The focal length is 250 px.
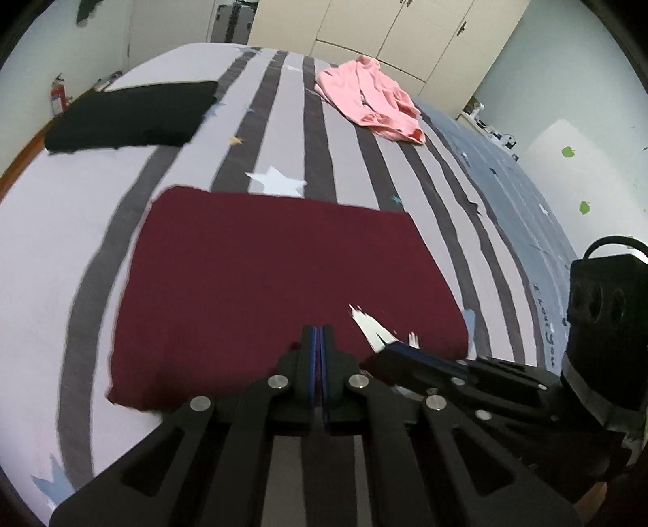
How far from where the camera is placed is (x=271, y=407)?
6.7cm

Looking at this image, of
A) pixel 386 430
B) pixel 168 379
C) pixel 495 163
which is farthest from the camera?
pixel 495 163

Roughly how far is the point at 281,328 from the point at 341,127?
382mm

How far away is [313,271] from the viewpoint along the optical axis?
20.1 centimetres

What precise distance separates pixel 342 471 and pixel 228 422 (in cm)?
13.9

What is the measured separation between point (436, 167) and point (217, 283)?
1.540 feet

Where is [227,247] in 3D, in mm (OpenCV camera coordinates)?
(-69, -14, 187)

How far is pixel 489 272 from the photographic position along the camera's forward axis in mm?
312

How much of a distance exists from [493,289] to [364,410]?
336 mm

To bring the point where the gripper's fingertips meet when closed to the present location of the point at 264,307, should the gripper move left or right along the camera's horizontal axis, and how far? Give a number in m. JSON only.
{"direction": "left", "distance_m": 0.036}

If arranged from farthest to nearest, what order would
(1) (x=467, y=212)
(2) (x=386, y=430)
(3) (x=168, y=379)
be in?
(1) (x=467, y=212) → (3) (x=168, y=379) → (2) (x=386, y=430)

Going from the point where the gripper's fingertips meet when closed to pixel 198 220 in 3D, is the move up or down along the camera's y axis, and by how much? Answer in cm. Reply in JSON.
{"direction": "up", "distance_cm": 7.2}

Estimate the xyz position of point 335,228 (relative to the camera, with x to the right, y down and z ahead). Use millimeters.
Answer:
(19, -35, 236)

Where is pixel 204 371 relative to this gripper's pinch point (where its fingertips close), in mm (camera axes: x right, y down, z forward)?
(-71, 33, 7)

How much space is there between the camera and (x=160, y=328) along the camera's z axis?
0.463 ft

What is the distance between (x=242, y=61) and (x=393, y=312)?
72.7cm

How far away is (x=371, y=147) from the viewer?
0.390 metres

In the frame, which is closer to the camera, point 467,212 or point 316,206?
point 316,206

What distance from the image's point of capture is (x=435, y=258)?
0.284m

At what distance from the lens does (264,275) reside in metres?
0.186

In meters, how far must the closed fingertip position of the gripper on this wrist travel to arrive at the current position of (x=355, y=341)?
0.061

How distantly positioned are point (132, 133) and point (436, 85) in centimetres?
173.8

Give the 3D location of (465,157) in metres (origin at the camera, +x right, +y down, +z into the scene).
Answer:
(0.434, -0.310, 0.576)

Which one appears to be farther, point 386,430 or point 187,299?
point 187,299

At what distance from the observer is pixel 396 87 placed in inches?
22.25

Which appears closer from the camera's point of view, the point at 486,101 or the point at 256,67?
the point at 256,67

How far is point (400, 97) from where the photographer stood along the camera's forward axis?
22.18 inches
